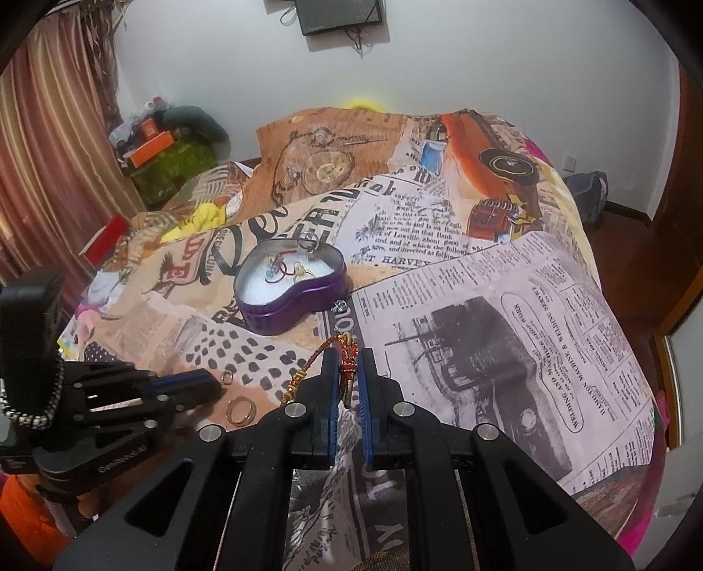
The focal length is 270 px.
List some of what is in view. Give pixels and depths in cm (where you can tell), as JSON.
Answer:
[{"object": "gold band", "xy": [240, 411]}, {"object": "small silver ring", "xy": [226, 377]}, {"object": "cloth", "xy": [505, 308], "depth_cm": 19.8}, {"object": "purple heart-shaped tin", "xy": [281, 314], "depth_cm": 21.4}, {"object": "red-and-gold braided bracelet", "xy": [349, 365]}]

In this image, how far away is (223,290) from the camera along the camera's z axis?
294 mm

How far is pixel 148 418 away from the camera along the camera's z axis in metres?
0.114

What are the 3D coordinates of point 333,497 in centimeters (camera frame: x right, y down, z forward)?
(-0.5, 10.3, 10.7)

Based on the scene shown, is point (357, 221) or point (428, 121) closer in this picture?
point (357, 221)

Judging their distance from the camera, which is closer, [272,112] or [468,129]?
[468,129]

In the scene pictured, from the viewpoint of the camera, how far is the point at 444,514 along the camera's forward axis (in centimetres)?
4.0

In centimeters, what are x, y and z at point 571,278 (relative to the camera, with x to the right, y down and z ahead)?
(22.7, -1.2, 19.8)

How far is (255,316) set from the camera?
8.27 inches

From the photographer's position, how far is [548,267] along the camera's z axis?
0.219 m

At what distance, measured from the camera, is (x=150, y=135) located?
1070 millimetres

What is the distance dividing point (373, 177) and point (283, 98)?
4.180ft

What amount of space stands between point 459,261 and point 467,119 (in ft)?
1.980

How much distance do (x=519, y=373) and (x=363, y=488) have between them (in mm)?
128

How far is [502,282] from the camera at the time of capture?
0.723 ft

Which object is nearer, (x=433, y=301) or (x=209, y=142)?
(x=433, y=301)

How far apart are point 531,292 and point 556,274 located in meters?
0.047

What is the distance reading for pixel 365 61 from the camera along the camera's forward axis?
0.998m
